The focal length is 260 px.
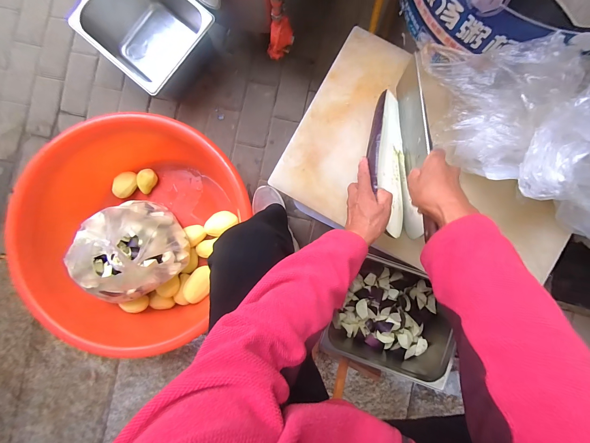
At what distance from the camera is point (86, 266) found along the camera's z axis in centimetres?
58.4

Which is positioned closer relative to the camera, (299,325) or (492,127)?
(299,325)

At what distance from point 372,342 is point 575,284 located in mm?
562

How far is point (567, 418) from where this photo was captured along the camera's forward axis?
0.190m

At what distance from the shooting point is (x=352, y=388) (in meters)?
0.796

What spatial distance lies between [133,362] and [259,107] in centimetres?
88.9

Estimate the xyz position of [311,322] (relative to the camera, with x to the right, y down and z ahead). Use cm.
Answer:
(2.0, 12.6, 33.0)

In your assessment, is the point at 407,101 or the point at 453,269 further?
the point at 407,101

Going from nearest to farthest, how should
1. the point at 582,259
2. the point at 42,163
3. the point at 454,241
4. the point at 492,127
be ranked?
the point at 454,241
the point at 492,127
the point at 42,163
the point at 582,259

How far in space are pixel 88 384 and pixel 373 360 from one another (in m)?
0.859

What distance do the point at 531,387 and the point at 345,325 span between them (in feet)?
1.913

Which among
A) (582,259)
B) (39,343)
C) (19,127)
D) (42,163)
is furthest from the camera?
(19,127)

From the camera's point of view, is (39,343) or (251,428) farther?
(39,343)

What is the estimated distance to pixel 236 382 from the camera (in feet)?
0.764

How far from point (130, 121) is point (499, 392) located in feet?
2.635

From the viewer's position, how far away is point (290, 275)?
357mm

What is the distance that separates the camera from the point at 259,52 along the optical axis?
821 millimetres

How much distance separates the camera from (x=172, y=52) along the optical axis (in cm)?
92.6

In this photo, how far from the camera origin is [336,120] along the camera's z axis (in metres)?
0.526

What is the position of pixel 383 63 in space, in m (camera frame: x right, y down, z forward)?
(0.172, -0.309, 0.516)

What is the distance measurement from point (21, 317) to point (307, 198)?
0.968m

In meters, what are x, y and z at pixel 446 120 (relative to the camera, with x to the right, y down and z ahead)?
(0.266, -0.176, 0.463)

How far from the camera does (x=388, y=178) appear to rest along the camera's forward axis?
0.474m
